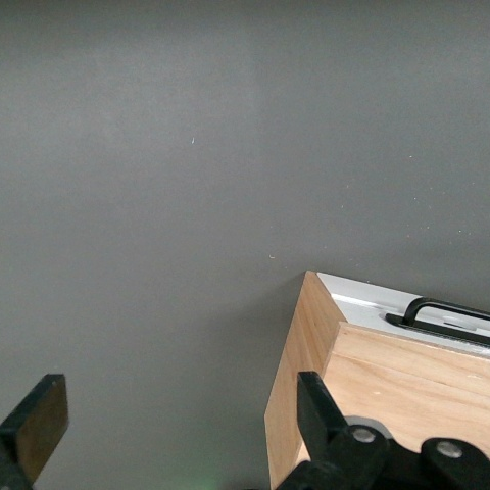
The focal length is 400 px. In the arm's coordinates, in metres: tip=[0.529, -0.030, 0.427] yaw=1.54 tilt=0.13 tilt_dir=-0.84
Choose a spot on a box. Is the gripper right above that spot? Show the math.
Box: pixel (388, 398)
Spot straight below the gripper: (228, 240)
Offset right in the picture ≈ 0.168 m
Offset up in the picture ≈ -0.130 m
Picture right, in the arm's axes = (cos(yaw), sin(yaw)) = (cos(1.54), sin(1.54)) = (0.031, 1.000)
Picture up, in the arm's axes = (-sin(yaw), cos(yaw)) = (-1.000, 0.031)
Move = offset right × picture right + offset up × picture up = 0.168 × (0.031, 1.000) + (-0.130) × (-1.000, 0.031) = (0.135, 0.164) m
New position = tip + move = (0.529, -0.030) + (0.135, 0.164) = (0.664, 0.134) m
Distance to move = √(0.135² + 0.164²) = 0.212 m
Lined up (within 0.02 m)? 0.212 ≥ 0.02, so no
